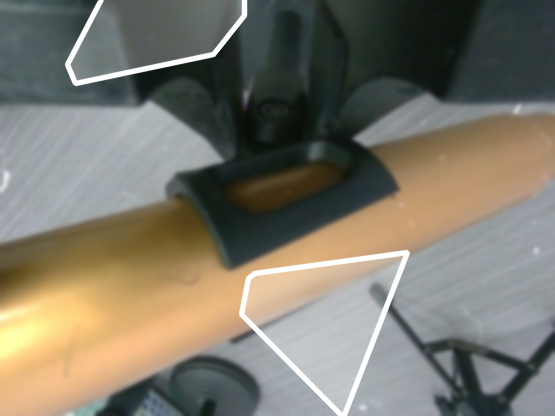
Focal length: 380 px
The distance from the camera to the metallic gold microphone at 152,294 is 6.3 cm.
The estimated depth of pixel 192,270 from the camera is 6.6 cm.
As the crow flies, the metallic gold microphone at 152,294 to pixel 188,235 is 1.2 cm.
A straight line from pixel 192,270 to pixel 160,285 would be 0.6 cm long.
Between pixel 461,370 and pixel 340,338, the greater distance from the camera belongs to pixel 340,338.
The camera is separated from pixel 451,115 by 26.8 cm.
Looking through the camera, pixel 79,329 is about 5.8 cm away.
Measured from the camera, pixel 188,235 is 6.8 cm away.
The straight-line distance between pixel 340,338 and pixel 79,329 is 36.3 cm.
